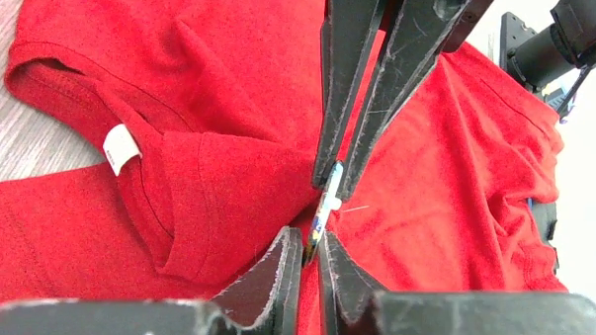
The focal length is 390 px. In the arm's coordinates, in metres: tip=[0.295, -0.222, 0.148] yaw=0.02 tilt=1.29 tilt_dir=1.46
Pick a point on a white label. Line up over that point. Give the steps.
White label: pixel (120, 145)
Going straight down, the gripper lands at: (228, 284)
Error right in the image ≈ -0.079 m
Error up in the image ≈ 0.073 m
Image right, in the arm's axes = (cos(yaw), sin(yaw)) = (cos(0.02), sin(0.02)) = (1.000, 0.020)
Image up, in the arm's axes = (-sin(yaw), cos(yaw)) = (-0.020, 1.000)
Move = error right × image right + error up × image up = -0.079 × (1.000, 0.020) + 0.073 × (-0.020, 1.000) = (-0.080, 0.071) m
Target = tip + move = (0.295, -0.222) + (-0.080, 0.071) = (0.215, -0.151) m
Distance to move = √((-0.080)² + 0.071²) = 0.107 m
Lined up already (within 0.02 m)? 0.107 ≥ 0.02, so no
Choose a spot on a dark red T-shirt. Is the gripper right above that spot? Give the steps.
Dark red T-shirt: pixel (185, 46)
Going straight down, the gripper lands at: (228, 284)
Error right in the image ≈ -0.050 m
Error up in the image ≈ 0.175 m
Image right, in the arm's axes = (cos(yaw), sin(yaw)) = (cos(0.02), sin(0.02)) = (1.000, 0.020)
Image up, in the arm's axes = (-sin(yaw), cos(yaw)) = (-0.020, 1.000)
Move = error right × image right + error up × image up = -0.050 × (1.000, 0.020) + 0.175 × (-0.020, 1.000) = (-0.054, 0.174) m
Target = tip + move = (0.295, -0.222) + (-0.054, 0.174) = (0.241, -0.048) m
Distance to move = √((-0.054)² + 0.174²) = 0.182 m
Lined up (within 0.02 m)? 0.182 ≥ 0.02, so no
